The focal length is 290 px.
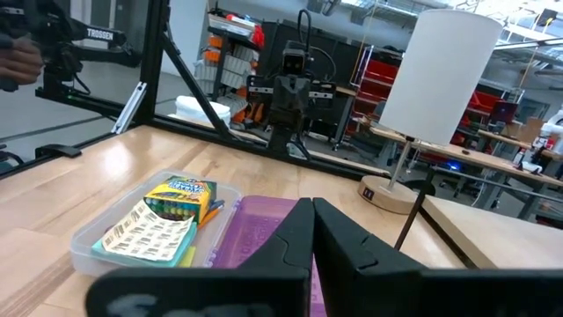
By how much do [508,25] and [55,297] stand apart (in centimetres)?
548.9

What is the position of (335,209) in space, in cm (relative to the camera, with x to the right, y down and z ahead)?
(1.7, 1.6, 9.4)

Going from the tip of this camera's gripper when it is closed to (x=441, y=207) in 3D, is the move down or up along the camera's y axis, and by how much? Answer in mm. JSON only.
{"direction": "down", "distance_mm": 30}

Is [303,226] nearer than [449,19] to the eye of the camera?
Yes

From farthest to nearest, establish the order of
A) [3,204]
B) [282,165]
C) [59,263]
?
[282,165]
[3,204]
[59,263]

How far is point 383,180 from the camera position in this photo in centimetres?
72.1

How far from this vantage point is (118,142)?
1.951 feet

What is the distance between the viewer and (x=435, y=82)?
21.54 inches

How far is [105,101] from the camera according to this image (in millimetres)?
765

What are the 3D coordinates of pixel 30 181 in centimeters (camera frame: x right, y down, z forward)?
(-35.1, 3.0, 39.3)

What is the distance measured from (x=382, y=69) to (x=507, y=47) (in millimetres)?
1986

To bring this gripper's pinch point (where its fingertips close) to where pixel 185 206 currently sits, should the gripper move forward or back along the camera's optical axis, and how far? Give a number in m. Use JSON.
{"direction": "forward", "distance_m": 0.245}

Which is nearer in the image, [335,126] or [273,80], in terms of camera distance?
[273,80]

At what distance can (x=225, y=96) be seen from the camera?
2694mm

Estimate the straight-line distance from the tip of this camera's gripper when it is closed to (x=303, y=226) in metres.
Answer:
0.030

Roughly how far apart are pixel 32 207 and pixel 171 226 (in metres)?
0.184

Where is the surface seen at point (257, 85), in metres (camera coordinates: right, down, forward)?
(-0.052, -0.151, 0.583)

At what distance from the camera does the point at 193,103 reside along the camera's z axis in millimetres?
2227

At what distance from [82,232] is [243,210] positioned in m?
0.215

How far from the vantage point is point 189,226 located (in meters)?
0.318

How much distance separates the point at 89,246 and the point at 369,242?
294 millimetres

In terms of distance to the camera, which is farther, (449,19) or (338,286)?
(449,19)

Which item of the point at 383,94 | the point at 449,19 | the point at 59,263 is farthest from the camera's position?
the point at 383,94

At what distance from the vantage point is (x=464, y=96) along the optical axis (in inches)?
21.50

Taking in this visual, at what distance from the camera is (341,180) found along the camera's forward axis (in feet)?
2.410

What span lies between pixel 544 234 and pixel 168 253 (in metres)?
0.381

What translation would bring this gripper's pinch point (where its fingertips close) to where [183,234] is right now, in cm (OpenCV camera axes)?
(-11.7, 6.1, 19.6)
